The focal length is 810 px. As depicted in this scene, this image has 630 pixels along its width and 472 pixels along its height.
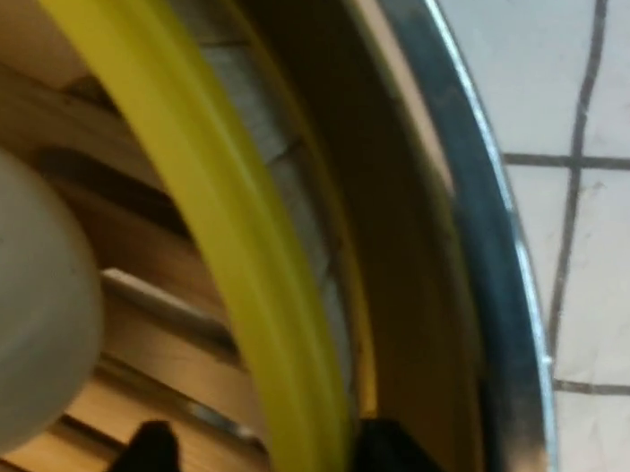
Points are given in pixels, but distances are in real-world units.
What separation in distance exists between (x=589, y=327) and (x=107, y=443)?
3.92 inches

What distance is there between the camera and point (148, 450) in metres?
0.10

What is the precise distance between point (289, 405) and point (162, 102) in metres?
0.03

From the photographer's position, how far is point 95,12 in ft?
0.23

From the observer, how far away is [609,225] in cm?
16.4

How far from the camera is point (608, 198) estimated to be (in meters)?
0.16

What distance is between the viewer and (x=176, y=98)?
0.07 m

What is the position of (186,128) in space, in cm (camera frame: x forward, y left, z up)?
(7.1, 1.1, 1.0)

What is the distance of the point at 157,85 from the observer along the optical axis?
0.231 feet

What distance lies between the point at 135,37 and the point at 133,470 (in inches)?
2.09

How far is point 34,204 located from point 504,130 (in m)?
0.10

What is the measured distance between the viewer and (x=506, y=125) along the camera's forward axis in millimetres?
161

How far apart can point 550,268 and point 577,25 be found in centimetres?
4.6

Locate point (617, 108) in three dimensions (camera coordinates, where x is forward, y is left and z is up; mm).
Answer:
(159, -56, 24)

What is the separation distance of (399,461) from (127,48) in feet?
0.19

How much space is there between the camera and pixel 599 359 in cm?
17.0

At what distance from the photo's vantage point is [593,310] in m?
0.17

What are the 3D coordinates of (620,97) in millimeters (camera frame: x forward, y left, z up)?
(159, -57, 26)
